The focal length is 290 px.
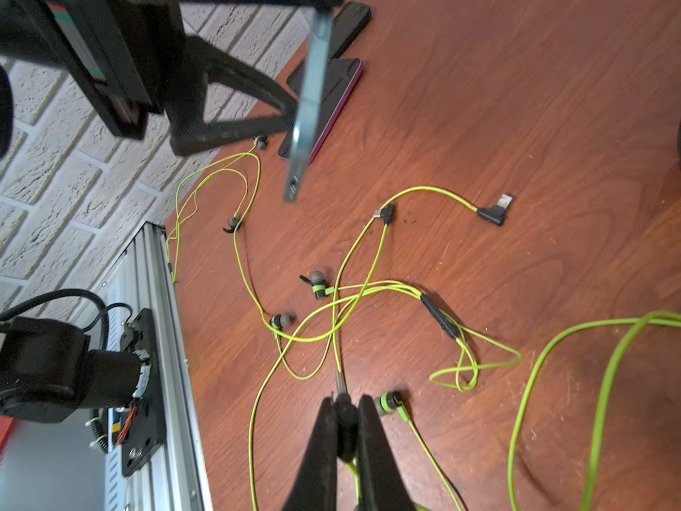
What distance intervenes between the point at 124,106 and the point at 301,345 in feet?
0.677

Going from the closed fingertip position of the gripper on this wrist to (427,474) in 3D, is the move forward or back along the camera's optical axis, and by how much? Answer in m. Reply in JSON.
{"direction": "forward", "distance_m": 0.080}

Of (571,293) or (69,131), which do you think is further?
(69,131)

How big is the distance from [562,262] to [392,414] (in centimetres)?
14.3

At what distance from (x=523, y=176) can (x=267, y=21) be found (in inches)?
19.79

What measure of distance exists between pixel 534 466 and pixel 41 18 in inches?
11.23

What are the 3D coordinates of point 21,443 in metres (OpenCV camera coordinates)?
(-0.550, 0.303, 0.517)

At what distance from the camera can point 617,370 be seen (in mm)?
144

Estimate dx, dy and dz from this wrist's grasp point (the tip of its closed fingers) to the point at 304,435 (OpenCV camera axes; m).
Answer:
(-0.032, 0.085, 0.136)

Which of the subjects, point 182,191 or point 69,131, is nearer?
point 69,131

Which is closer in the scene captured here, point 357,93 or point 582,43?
point 582,43

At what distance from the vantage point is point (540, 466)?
14.9cm

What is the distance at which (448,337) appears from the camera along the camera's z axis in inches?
7.67

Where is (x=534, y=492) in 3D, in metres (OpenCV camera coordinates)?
(0.101, 0.114, 0.147)

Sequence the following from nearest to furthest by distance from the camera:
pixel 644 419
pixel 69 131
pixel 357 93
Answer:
pixel 644 419
pixel 357 93
pixel 69 131

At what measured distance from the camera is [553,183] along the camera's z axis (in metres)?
0.187

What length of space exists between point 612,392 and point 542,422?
37 millimetres

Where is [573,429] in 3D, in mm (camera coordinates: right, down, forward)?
(121, 84, 146)

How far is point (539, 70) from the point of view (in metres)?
0.218

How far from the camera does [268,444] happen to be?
24.9 centimetres

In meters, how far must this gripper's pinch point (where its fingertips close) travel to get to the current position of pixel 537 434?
0.125

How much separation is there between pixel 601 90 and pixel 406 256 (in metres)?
0.168

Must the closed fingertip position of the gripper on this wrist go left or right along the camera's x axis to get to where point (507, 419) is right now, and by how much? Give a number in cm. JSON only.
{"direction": "right", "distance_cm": 9.2}

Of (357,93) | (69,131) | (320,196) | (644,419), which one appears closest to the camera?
(644,419)

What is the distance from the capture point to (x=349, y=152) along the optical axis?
1.028ft

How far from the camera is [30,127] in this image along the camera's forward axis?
42.1 centimetres

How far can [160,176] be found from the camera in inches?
21.19
